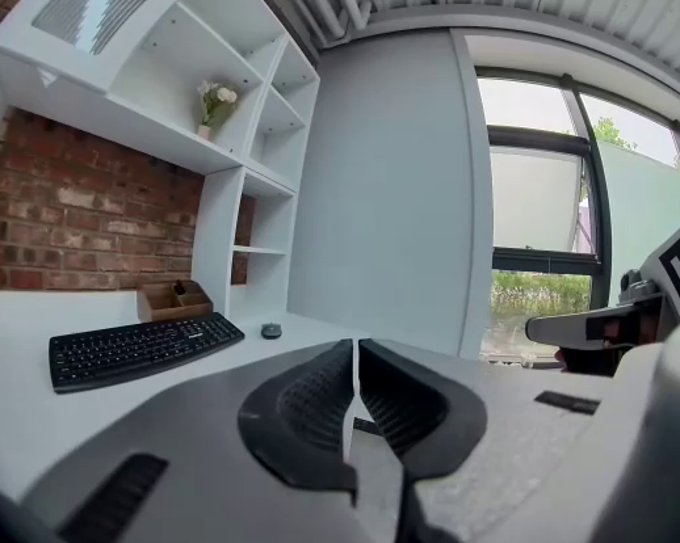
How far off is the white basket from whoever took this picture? There isn't a white basket in this view.
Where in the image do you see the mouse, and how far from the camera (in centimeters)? (272, 331), 57.1 cm
